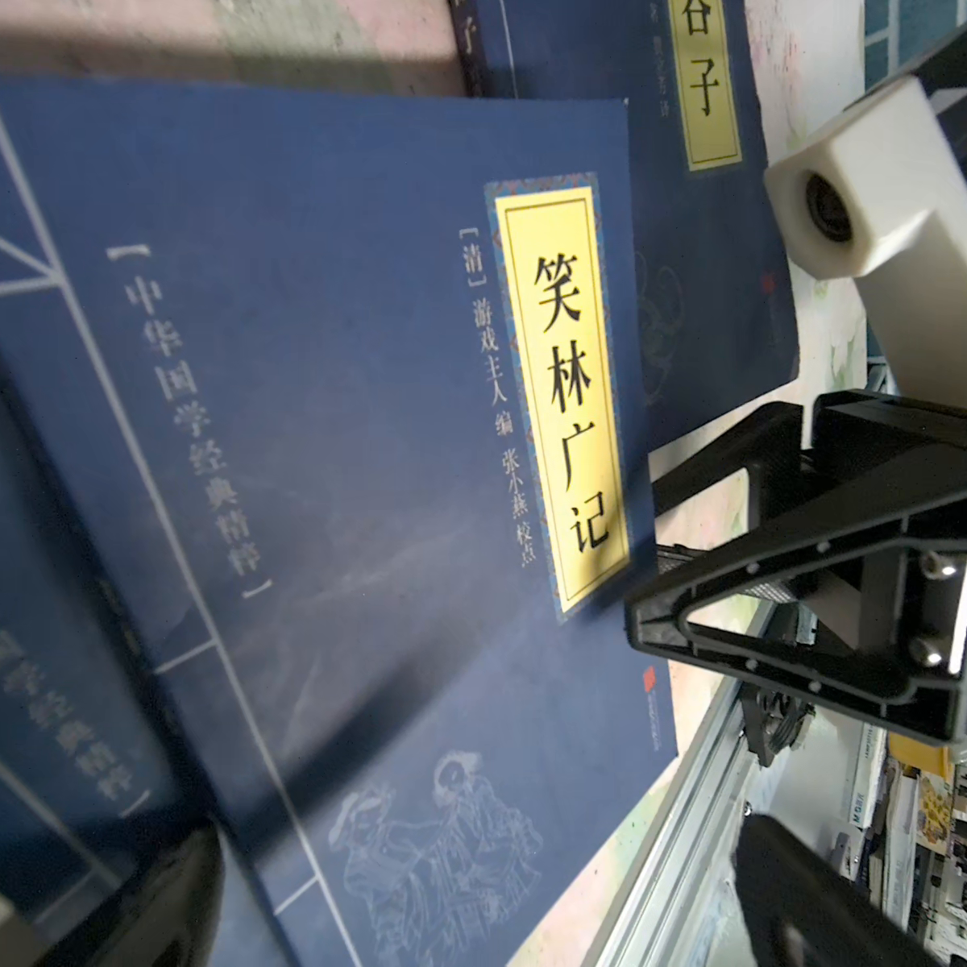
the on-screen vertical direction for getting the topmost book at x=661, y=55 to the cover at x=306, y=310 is down
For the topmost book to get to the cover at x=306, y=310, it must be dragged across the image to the left.
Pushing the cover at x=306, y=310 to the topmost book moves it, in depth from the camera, farther
